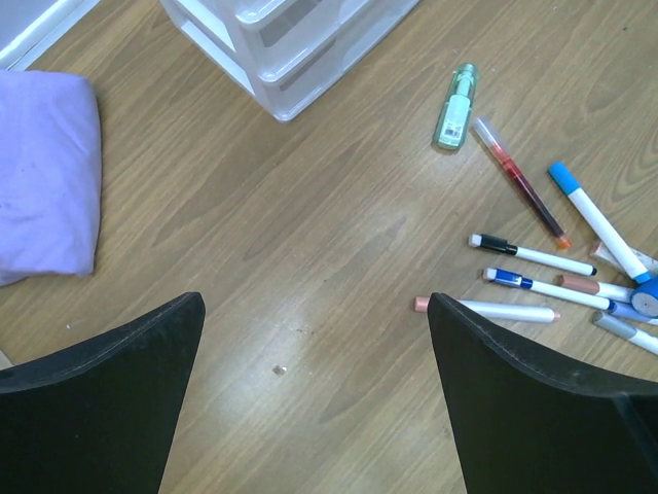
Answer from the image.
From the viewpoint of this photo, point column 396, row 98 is 0.386 metres away.
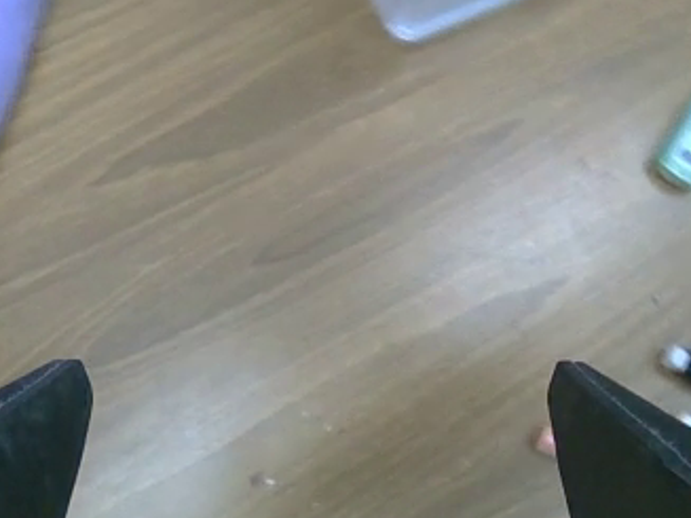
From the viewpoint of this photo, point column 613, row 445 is 0.115 metres away.
